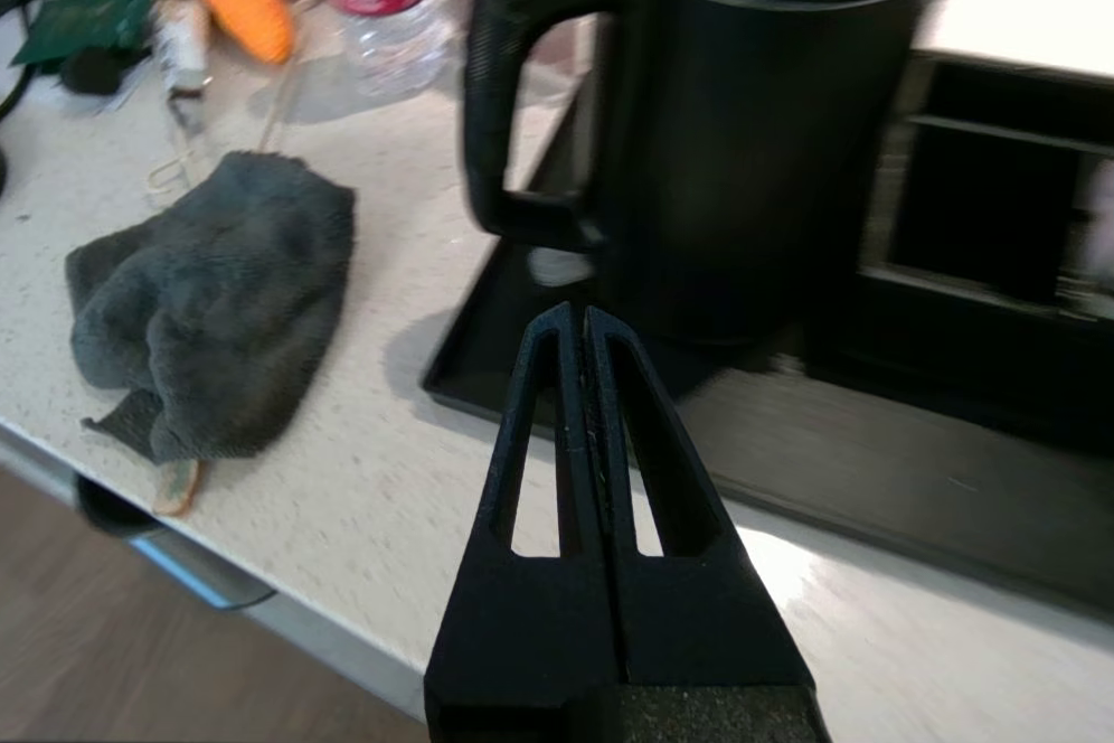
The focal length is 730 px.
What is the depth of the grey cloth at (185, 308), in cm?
37.6
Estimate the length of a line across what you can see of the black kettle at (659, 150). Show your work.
Real size ≈ 16.8 cm
Edge pixels: (464, 150), (877, 150)
Size in the image = 877 − 464 = 413 px
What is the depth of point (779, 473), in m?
0.331
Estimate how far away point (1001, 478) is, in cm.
32.2
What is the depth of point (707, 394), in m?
0.353
